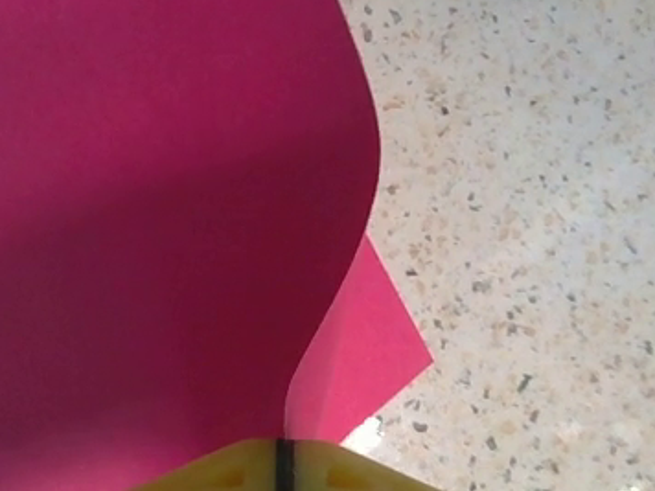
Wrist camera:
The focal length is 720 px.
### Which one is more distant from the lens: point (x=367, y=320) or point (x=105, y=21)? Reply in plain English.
Point (x=367, y=320) is further.

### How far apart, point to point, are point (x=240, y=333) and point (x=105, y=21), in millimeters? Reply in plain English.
Roughly 68 millimeters.

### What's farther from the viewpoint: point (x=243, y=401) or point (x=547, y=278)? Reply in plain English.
Looks like point (x=547, y=278).

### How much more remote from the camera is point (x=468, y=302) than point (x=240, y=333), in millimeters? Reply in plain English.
About 32 millimeters.

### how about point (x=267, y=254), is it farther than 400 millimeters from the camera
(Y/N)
N

